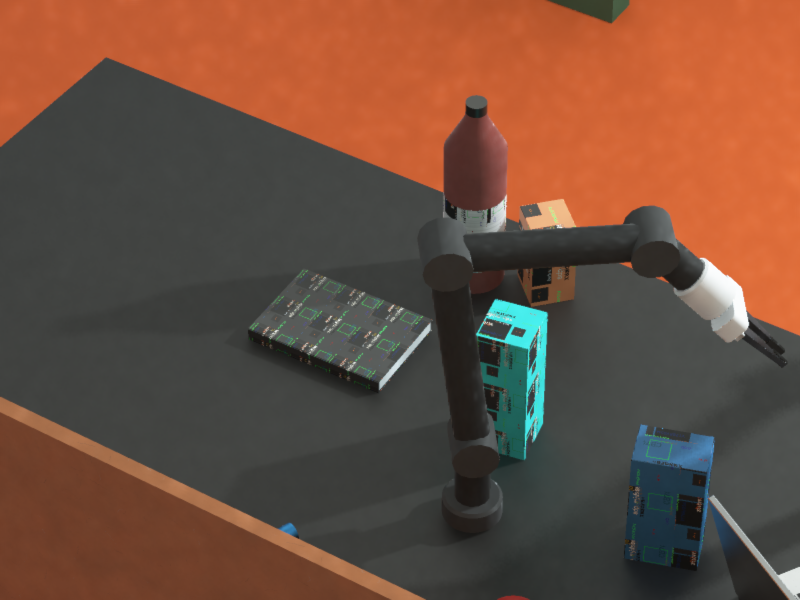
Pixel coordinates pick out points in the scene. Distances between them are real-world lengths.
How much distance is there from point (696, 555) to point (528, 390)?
30.5cm

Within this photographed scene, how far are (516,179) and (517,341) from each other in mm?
2001

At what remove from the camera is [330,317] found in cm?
361.2

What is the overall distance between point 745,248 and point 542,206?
1584 mm

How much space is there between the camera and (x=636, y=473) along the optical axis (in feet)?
10.49

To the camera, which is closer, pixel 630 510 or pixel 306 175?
pixel 630 510

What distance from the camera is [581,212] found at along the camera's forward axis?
204.94 inches

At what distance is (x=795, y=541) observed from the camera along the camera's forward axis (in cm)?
332.5

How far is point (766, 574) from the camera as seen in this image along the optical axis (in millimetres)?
3018

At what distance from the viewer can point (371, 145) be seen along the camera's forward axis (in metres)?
5.37

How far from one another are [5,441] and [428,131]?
8.088 feet

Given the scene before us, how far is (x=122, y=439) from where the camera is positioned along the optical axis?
3.47 m

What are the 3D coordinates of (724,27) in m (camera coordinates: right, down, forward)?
(0.709, -0.596, 5.659)

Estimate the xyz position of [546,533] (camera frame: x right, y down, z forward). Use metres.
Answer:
(0.189, 0.301, 3.339)

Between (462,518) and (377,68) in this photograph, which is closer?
(462,518)

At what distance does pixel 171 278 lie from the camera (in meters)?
3.71
